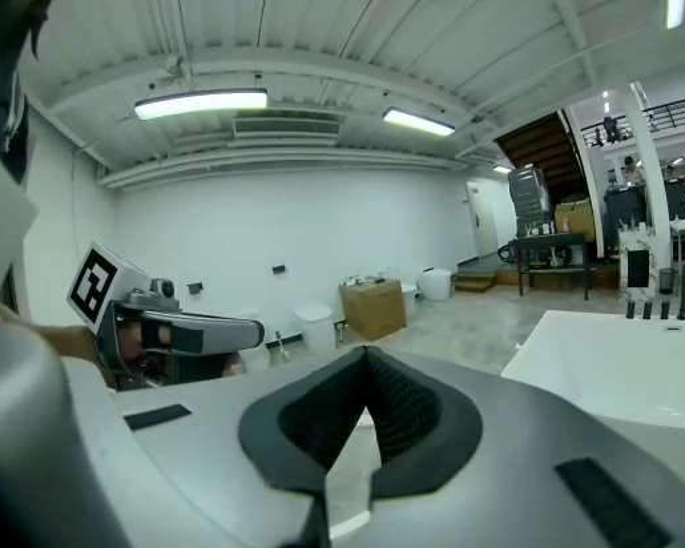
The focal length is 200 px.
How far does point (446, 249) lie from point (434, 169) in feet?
5.757

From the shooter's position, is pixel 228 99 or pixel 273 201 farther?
pixel 273 201

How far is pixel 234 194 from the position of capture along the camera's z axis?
2506mm

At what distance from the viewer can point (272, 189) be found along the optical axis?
2.682 metres

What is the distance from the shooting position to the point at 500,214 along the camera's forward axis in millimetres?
4761

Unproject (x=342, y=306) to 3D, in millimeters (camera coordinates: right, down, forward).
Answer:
(-4, 503, 3105)

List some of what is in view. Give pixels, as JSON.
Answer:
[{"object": "bathtub", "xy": [663, 369]}]

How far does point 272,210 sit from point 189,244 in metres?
1.186

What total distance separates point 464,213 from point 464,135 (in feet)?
6.368

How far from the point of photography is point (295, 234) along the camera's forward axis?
2.825 m

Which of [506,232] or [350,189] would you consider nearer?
[350,189]

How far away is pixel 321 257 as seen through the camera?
9.732 feet

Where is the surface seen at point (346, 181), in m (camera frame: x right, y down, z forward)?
(0.041, -1.498, 3.067)

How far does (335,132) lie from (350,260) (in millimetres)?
1843

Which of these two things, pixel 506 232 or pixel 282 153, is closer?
pixel 282 153

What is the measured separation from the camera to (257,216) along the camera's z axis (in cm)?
263.3

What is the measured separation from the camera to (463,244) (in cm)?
414.4

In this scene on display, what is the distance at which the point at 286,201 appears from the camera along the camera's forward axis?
276.2cm
